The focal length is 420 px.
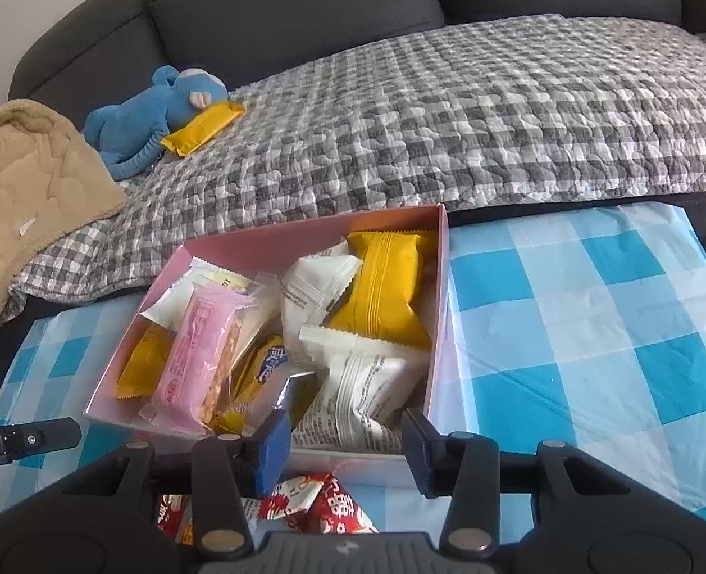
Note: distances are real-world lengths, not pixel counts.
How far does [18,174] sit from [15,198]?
7.9 cm

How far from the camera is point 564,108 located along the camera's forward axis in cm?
34.2

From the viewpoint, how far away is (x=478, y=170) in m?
0.345

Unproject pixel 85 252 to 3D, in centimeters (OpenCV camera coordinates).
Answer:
(-38.7, -5.8, 51.8)

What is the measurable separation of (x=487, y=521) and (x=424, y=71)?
54.0cm

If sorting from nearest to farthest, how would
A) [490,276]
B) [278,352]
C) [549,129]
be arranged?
[278,352]
[490,276]
[549,129]

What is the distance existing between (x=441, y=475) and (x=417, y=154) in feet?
1.055

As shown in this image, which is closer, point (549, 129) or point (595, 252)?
point (595, 252)

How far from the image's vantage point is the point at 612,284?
0.884ft

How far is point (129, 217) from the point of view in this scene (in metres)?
0.488

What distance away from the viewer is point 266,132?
0.496 meters

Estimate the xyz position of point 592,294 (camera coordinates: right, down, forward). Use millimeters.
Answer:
(174, 2, 270)

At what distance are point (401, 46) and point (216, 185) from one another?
0.435 meters

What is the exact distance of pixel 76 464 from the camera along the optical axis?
11.62 inches

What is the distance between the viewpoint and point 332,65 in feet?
2.222

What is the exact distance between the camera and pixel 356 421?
0.673 feet

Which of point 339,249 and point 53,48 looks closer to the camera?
point 339,249

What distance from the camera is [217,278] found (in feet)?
1.100

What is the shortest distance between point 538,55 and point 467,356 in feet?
1.415

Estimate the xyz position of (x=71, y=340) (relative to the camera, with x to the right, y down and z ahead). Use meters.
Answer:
(-0.348, 0.060, 0.428)

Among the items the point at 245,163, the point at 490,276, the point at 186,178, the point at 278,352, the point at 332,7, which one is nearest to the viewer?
the point at 278,352

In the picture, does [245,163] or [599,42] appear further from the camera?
[599,42]

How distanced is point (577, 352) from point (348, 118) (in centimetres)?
31.7
